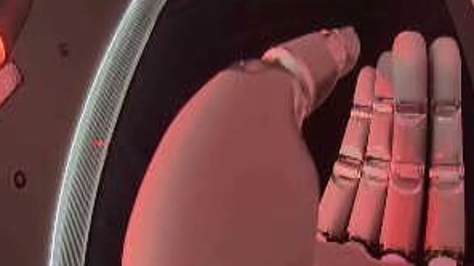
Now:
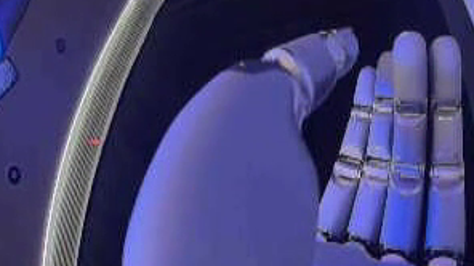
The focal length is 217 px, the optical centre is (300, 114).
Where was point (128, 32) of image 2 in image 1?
[131, 34]
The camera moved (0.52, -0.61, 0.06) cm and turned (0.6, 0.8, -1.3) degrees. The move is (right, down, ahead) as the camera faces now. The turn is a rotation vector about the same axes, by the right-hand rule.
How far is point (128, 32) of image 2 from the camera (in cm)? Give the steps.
Match in image 1: (131, 34)
Lens distortion: too large to triangulate
Depth by eye ≈ 137.1 cm
